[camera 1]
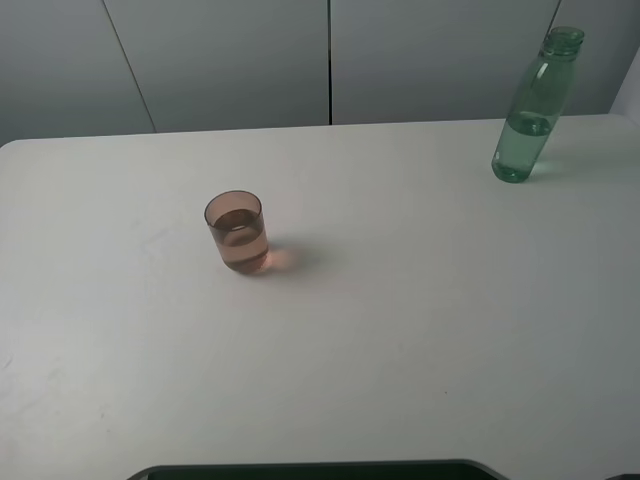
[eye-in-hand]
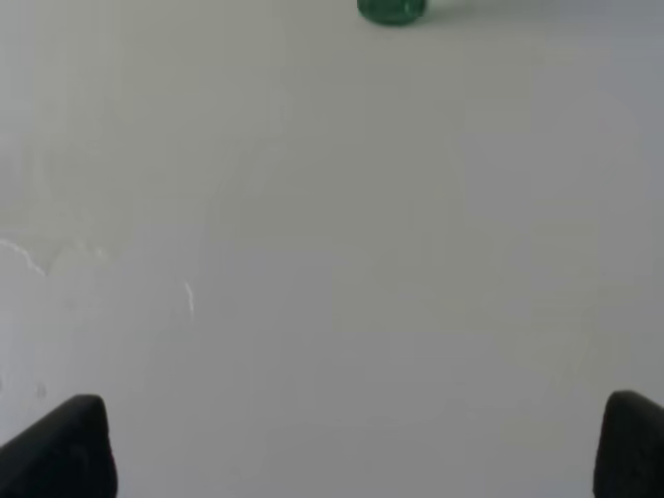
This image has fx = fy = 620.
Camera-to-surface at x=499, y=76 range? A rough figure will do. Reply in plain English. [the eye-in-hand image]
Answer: That's 0.46 m.
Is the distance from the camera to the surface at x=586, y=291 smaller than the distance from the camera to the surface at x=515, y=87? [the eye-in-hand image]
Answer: Yep
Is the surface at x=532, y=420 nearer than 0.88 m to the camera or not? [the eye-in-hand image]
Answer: Yep
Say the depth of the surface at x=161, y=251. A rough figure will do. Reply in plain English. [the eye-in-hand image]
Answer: Its depth is about 0.41 m.
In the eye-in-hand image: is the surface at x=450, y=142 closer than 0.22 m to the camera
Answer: Nope
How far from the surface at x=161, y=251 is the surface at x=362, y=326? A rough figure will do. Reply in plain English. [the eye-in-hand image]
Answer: They're about 0.14 m apart.
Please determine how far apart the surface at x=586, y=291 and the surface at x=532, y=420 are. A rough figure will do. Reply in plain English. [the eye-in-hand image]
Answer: I get 0.09 m.
